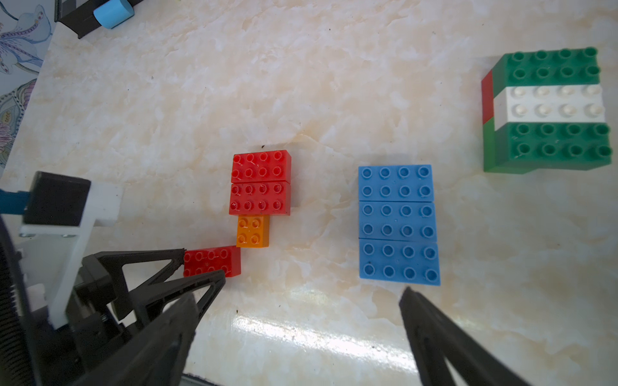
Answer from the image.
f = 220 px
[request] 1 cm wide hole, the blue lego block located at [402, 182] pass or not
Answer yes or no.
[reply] No
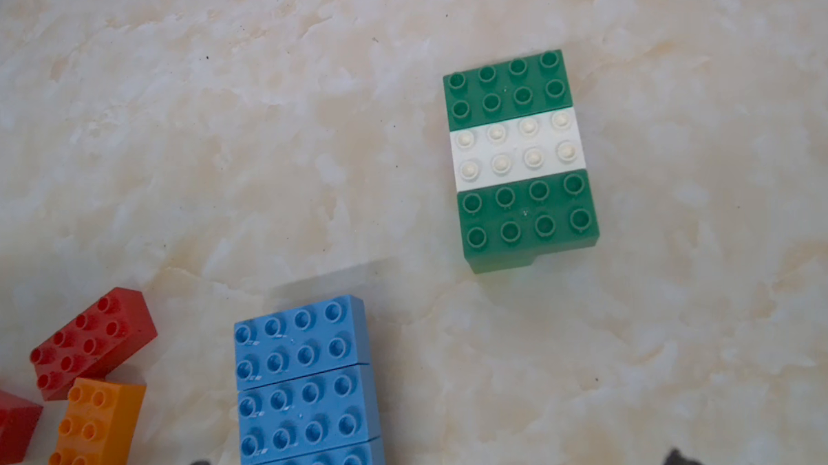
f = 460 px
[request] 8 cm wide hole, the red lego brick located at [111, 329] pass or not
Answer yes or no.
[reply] Yes
